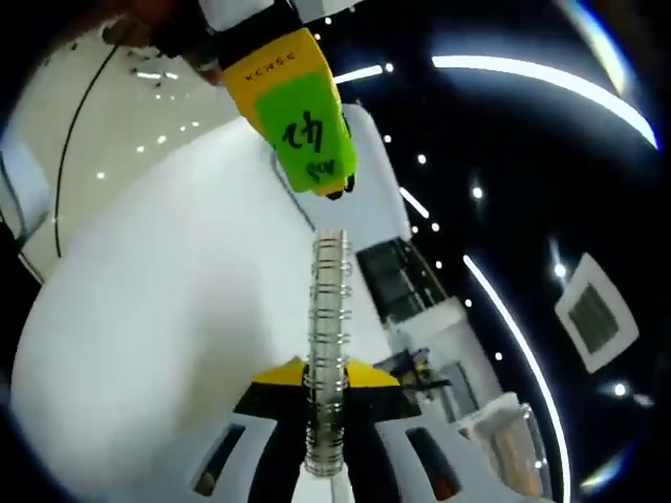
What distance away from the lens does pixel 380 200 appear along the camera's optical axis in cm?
53.8

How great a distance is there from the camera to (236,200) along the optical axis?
0.23 m

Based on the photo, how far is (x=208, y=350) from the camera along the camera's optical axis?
10.6 cm

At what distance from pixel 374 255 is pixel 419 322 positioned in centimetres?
212.0

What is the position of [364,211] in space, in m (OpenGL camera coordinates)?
(0.091, 0.123, -0.562)

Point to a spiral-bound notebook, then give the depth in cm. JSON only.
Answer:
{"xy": [326, 314], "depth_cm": 8.5}

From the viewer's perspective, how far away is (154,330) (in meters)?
0.08

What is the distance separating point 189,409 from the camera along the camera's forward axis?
0.236ft

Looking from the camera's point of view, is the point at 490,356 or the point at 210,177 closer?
the point at 210,177

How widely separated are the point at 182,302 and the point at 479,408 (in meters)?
5.50

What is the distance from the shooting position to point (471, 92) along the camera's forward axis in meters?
1.78

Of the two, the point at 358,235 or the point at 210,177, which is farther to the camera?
the point at 358,235

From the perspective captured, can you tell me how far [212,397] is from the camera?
8.9 cm

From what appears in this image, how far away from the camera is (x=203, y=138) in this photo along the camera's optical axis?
0.20m

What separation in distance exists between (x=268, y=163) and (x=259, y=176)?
13.9cm

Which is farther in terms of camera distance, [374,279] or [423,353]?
[374,279]

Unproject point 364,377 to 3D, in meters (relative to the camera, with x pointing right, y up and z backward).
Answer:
(0.016, -0.053, -0.088)

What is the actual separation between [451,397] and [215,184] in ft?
17.63
